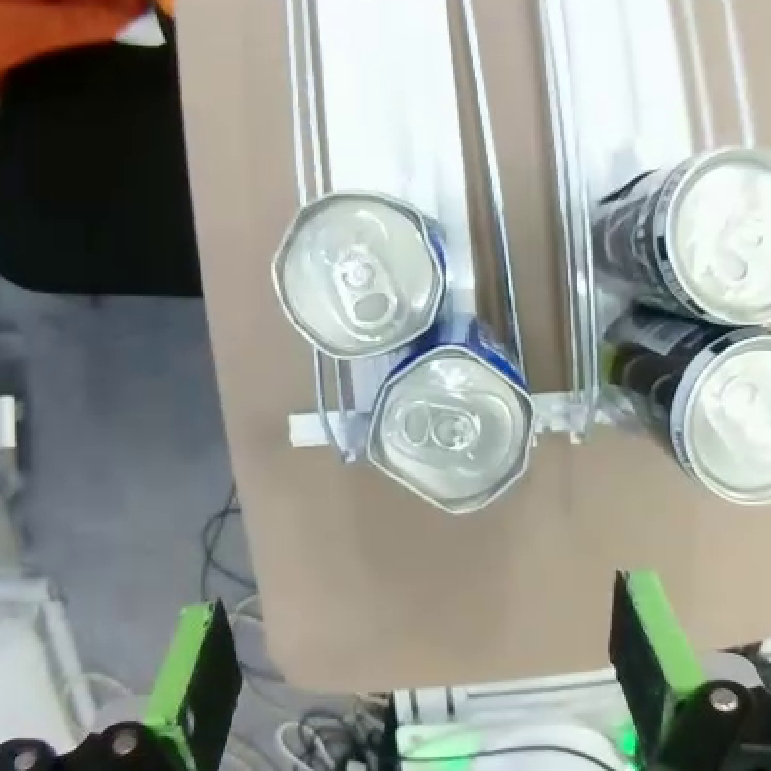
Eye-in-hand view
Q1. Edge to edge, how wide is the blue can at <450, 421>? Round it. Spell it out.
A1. two inches

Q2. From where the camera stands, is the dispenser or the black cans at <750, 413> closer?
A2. the black cans

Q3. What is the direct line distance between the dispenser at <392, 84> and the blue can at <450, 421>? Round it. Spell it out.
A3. eight inches

